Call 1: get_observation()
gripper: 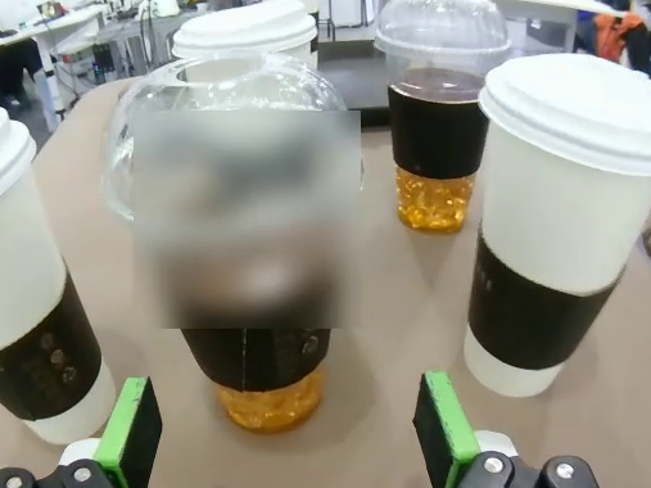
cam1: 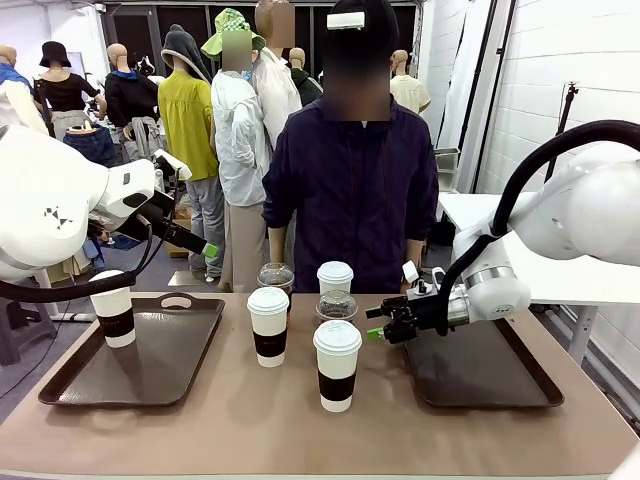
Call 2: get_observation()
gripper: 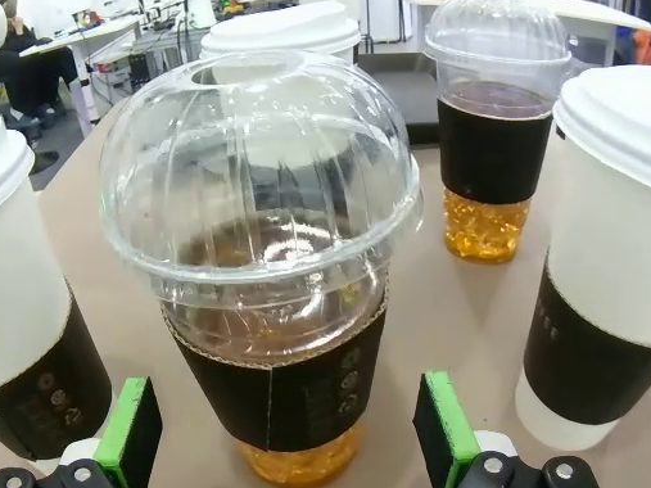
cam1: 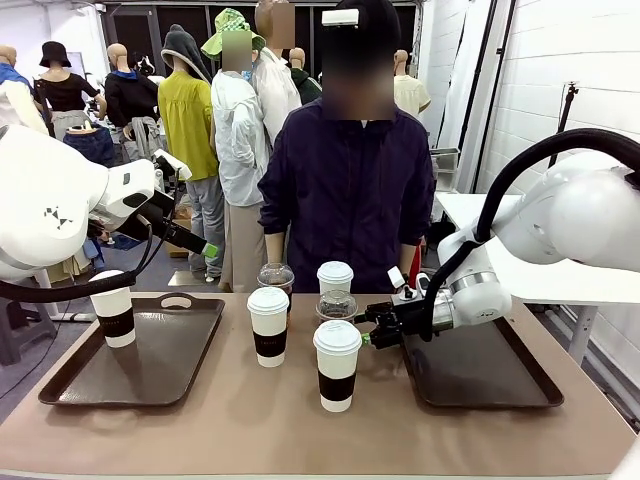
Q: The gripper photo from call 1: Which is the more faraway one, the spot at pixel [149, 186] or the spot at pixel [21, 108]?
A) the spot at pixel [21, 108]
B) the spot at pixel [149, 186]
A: A
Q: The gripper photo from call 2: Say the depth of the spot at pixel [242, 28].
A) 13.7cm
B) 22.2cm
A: B
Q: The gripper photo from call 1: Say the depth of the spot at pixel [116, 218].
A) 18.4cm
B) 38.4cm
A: B
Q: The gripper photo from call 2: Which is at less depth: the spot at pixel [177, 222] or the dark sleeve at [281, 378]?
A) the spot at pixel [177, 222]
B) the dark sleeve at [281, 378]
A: A
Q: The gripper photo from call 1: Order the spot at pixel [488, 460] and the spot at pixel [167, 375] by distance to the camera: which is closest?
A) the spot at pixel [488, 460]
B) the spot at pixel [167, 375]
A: A
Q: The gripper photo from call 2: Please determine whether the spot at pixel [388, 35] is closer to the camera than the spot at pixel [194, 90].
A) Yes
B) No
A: B
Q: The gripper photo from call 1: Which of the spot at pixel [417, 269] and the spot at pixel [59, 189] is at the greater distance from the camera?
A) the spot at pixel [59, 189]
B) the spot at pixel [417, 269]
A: A
